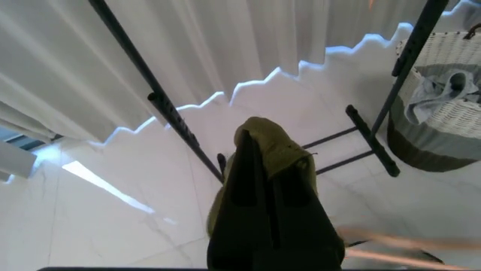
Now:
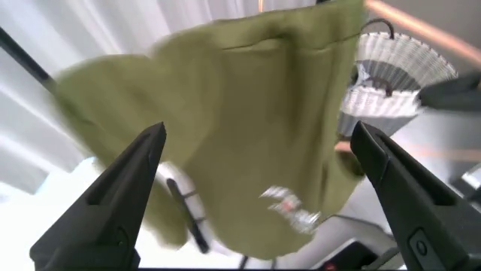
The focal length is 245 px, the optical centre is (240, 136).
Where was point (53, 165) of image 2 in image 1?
[121, 120]
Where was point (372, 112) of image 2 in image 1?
[465, 131]
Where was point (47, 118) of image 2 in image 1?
[122, 77]
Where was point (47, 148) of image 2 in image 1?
[118, 104]
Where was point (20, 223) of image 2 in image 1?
[91, 165]
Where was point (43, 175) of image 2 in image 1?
[112, 126]
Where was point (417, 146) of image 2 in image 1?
out of view
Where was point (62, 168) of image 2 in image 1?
[127, 124]
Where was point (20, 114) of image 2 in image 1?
[101, 70]
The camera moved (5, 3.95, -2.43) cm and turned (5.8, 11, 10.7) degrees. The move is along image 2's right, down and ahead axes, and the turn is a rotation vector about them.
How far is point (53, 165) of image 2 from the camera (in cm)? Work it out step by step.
In image 1: (121, 120)
Lens distortion: small
Corrected for the turn = (121, 120) rotated by (-5.8, -11, -10.7) degrees = (57, 174)
Disparity in y = 174 − 165 = 9 px, too small to triangulate
Depth by eye ≈ 128.6 cm
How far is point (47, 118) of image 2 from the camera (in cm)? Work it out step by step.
In image 1: (122, 77)
Lens distortion: small
Corrected for the turn = (122, 77) rotated by (-5.8, -11, -10.7) degrees = (52, 127)
Disparity in y = 127 − 118 = 9 px, too small to triangulate
Depth by eye ≈ 106.5 cm
